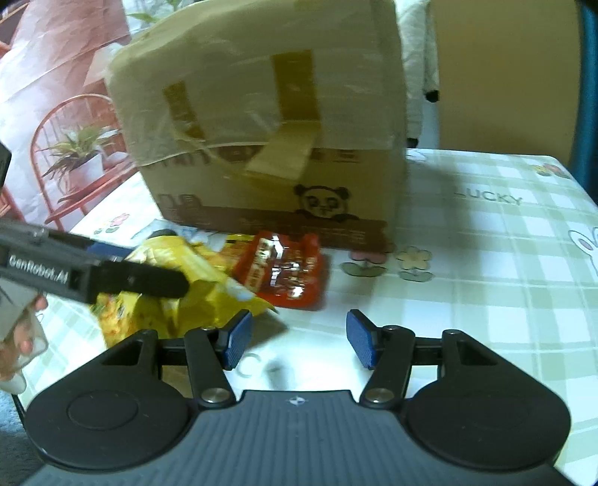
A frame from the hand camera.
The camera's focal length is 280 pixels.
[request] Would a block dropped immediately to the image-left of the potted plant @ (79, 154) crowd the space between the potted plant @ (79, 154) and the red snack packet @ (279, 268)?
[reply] No.
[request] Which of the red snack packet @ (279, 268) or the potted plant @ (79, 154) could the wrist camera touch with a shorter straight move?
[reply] The red snack packet.
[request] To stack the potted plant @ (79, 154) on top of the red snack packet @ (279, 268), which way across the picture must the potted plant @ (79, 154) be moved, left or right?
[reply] Right.
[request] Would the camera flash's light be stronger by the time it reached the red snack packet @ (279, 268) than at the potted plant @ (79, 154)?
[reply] Yes.
